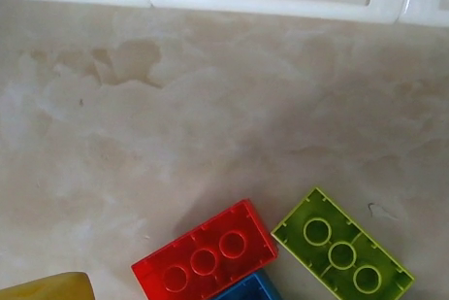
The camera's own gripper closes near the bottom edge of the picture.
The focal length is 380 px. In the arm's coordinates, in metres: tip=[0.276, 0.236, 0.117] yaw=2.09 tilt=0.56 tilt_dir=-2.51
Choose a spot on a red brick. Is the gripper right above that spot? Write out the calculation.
Red brick: at (205, 257)
Where the gripper would land: (293, 241)
Offset right in the picture ≈ -0.043 m
Offset up in the picture ≈ -0.008 m
Picture right, in the arm's axes = (cos(yaw), sin(yaw)) = (cos(2.09), sin(2.09)) = (-0.496, 0.868)
Picture up, in the arm's axes = (-sin(yaw), cos(yaw)) = (-0.868, -0.496)
Move = offset right * picture right + offset up * picture up = -0.043 * (-0.496, 0.868) + (-0.008) * (-0.868, -0.496) = (0.028, -0.033) m
Target = tip + move = (0.276, 0.236) + (0.028, -0.033) = (0.304, 0.203) m
Distance to move = sqrt(0.028^2 + (-0.033)^2) = 0.043 m
Lined up (within 0.02 m)? 0.043 >= 0.02, so no
